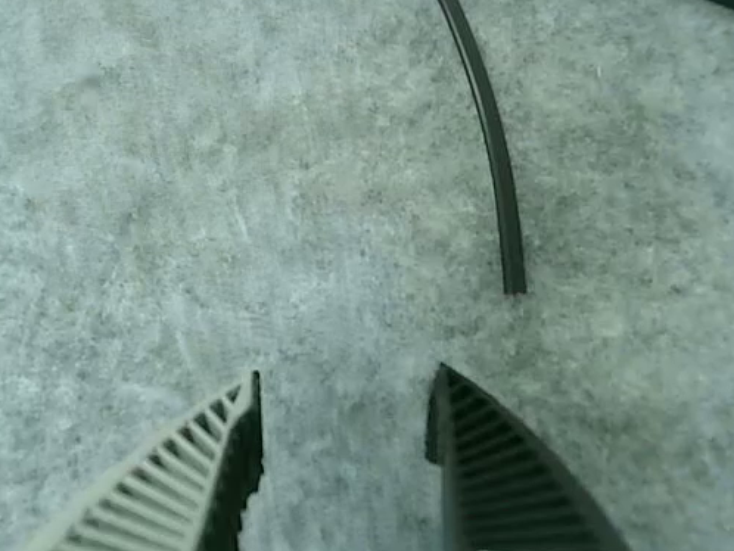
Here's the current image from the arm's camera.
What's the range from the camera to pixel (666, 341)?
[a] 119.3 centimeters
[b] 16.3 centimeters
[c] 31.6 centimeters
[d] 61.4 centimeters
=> b
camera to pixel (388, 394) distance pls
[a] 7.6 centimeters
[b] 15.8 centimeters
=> b
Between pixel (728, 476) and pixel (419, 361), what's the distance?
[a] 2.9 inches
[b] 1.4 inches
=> a
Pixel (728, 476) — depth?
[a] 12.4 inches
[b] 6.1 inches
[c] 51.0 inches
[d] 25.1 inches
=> b
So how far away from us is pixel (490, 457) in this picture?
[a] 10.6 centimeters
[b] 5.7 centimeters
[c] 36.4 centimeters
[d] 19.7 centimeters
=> a
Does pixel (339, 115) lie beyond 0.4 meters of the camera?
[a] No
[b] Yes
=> a
